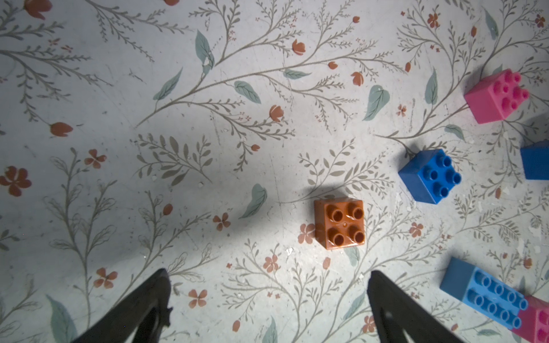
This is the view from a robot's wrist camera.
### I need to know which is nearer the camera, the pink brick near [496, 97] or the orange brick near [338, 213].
the orange brick

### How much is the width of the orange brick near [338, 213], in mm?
36 millimeters

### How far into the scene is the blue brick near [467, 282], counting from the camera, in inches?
7 inches

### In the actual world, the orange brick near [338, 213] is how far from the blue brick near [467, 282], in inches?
5 inches

